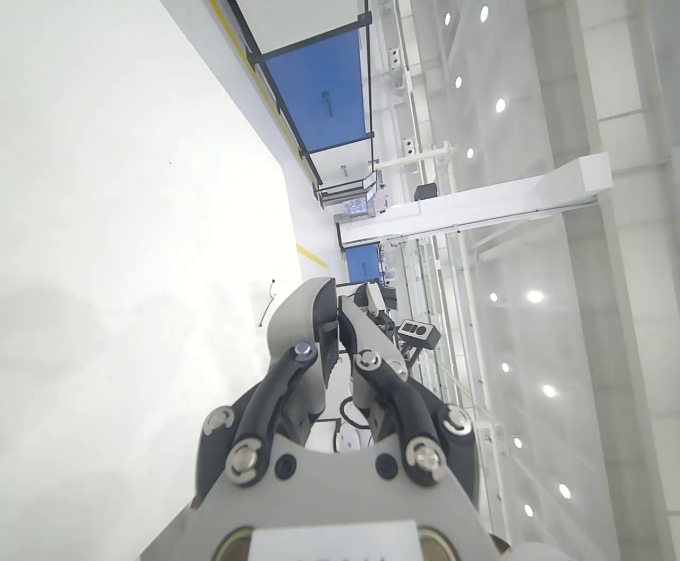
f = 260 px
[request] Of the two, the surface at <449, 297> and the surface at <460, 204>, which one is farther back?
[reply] It's the surface at <449, 297>.
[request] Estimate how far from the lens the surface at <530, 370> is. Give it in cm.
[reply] Depth: 310 cm.
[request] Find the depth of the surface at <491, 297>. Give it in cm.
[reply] Close to 372 cm.
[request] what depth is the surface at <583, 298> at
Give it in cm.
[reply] Somewhere near 226 cm.
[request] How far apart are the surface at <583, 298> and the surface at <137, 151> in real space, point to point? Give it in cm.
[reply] About 329 cm apart.
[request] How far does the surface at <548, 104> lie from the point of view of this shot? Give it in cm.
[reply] The camera is 219 cm from the surface at <548, 104>.
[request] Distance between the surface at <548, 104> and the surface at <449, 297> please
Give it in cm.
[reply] It comes to 311 cm.
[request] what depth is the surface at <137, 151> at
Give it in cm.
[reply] About 24 cm.
